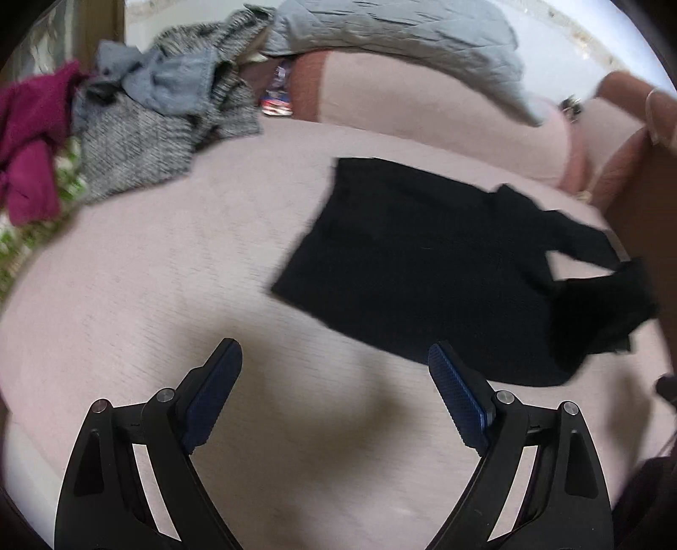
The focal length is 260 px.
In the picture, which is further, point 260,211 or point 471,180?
point 471,180

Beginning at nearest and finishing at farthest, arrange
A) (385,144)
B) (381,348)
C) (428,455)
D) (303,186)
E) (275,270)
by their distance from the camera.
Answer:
(428,455), (381,348), (275,270), (303,186), (385,144)

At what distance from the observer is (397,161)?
1.192ft

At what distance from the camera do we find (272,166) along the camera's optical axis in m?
0.317

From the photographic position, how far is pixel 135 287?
176 mm

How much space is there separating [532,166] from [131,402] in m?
0.756

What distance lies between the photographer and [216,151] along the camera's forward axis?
0.353m

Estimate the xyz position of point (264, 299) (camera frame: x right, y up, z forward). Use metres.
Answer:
(-0.051, -0.016, 0.182)

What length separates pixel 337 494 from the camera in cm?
10.2

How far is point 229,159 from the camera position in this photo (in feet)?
1.088

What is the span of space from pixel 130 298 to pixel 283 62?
0.604 m

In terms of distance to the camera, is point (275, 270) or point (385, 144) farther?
point (385, 144)

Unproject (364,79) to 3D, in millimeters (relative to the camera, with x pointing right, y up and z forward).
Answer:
(64, 417, 436)

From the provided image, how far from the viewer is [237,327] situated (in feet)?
0.544

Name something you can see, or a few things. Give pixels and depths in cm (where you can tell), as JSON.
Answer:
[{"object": "grey knit", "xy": [140, 140], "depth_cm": 26.3}, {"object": "grey quilted blanket", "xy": [402, 38]}, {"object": "pink quilted sofa seat", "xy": [169, 296], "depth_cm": 17.6}, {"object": "blue garment", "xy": [169, 80]}]

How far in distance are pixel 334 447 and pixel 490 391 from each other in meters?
0.091

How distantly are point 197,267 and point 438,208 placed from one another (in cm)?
26.0

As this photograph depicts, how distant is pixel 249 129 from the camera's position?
41.2cm
